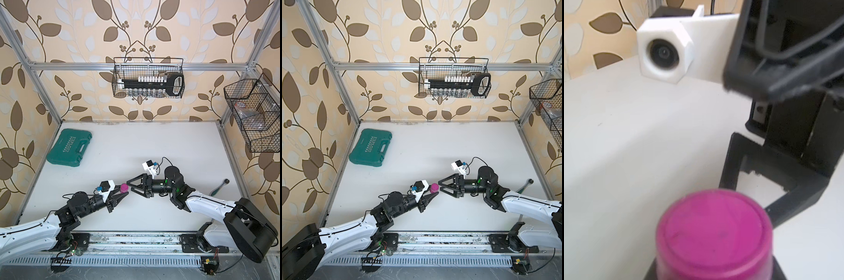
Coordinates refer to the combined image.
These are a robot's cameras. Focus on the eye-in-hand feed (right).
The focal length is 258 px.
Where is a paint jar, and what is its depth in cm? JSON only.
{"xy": [715, 252], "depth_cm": 6.9}
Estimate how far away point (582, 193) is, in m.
0.340
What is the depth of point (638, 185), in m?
0.356
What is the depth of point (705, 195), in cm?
8.5
